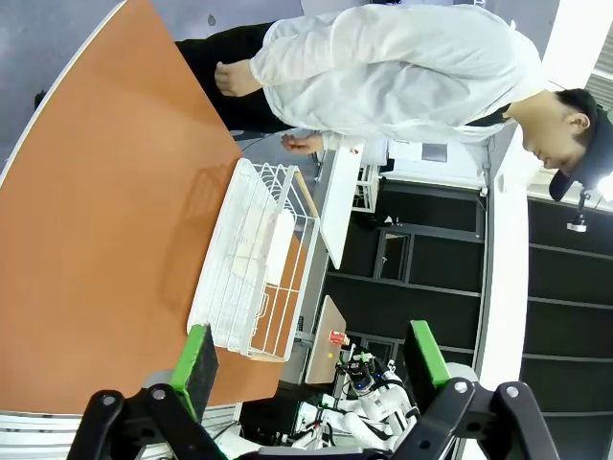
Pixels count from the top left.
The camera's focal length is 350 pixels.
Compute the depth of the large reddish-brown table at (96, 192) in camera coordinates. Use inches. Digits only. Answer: 15.9
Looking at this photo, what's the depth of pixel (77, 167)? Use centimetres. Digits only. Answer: 36.4
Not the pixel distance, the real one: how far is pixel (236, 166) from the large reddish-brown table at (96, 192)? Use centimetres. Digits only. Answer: 39.3
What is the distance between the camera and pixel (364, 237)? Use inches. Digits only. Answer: 223.2
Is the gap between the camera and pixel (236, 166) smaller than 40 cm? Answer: No
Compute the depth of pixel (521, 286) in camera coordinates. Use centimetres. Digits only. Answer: 467.8
